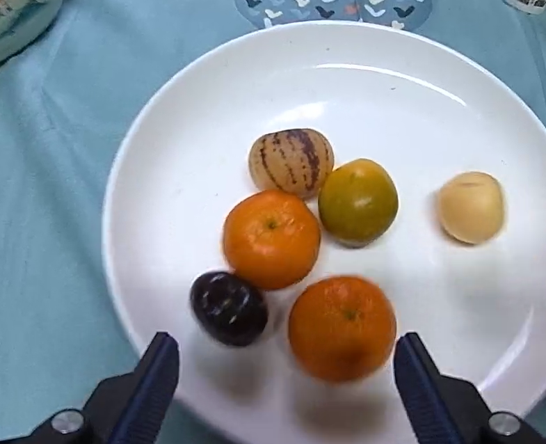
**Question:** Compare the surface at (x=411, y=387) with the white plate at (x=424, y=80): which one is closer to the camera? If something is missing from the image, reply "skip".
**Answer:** surface at (x=411, y=387)

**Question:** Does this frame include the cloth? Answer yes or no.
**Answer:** yes

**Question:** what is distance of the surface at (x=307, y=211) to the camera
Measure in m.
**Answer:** 0.192

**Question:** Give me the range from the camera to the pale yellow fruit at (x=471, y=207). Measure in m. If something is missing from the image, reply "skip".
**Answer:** 0.200

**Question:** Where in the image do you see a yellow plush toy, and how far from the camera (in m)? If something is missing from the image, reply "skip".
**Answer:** skip

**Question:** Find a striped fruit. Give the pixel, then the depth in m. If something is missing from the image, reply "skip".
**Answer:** (x=292, y=160), 0.195 meters

